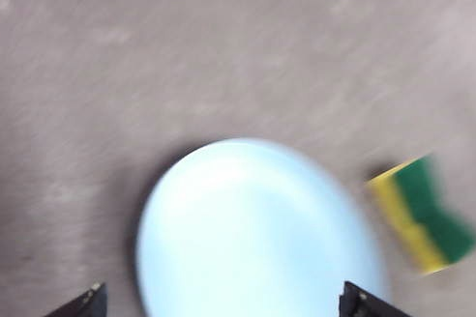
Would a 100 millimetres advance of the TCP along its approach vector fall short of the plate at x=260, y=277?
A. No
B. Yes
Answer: B
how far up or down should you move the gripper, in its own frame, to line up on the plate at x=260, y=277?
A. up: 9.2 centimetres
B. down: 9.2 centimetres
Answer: B
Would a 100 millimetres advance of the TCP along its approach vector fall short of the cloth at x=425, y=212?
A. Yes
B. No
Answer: A
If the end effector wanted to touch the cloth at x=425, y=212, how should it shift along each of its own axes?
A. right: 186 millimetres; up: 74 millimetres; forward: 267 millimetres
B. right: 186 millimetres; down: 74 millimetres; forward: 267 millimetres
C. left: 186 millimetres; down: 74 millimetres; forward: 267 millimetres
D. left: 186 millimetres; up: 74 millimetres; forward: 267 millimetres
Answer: B
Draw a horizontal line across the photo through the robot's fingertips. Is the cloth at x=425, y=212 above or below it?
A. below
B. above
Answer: B
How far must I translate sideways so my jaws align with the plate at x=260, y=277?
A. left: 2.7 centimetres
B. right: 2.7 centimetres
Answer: B
